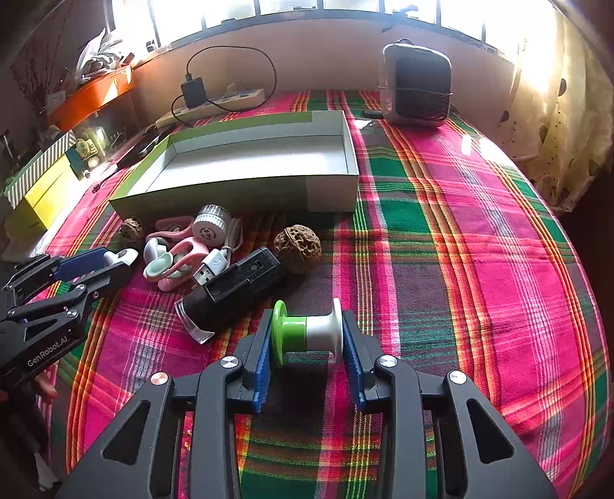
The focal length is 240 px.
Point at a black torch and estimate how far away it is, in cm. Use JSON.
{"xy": [234, 295], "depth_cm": 12.1}
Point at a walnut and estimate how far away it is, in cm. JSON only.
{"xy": [297, 250], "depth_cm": 13.5}
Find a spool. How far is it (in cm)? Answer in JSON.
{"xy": [307, 332], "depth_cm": 9.9}
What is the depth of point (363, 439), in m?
0.09
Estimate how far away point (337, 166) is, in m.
0.22
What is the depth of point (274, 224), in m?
0.18
